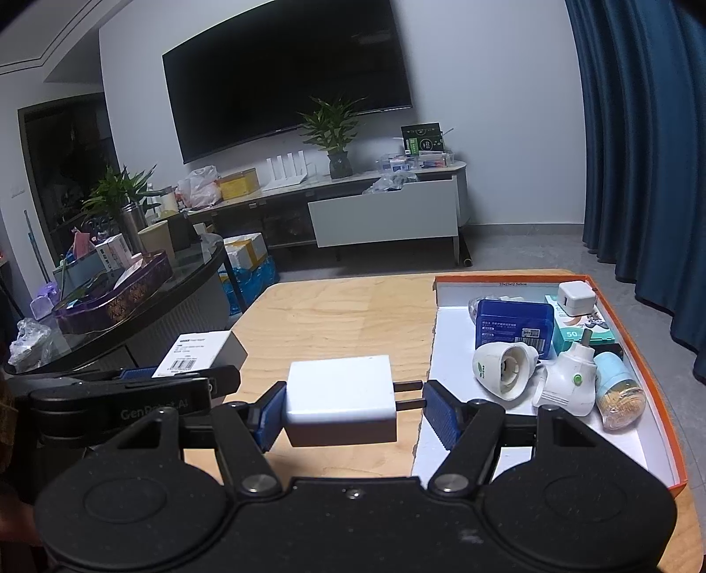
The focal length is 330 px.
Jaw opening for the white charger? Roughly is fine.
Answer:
43 mm
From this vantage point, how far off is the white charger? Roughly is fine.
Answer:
126 mm
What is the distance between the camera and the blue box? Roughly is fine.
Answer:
328 mm
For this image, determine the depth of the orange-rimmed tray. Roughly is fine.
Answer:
234 mm
